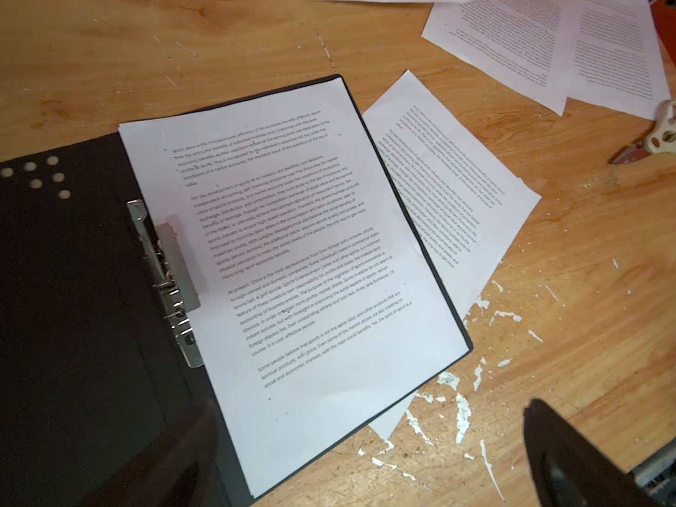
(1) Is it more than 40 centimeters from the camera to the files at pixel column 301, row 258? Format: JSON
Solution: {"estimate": false}
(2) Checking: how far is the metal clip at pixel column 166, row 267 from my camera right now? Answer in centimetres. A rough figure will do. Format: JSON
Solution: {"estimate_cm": 27}
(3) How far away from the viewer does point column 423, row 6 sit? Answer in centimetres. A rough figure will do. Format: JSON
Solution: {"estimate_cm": 38}
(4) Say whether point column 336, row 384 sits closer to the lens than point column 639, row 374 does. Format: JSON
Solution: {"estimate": true}
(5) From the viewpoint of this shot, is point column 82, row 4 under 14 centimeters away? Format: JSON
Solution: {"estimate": false}
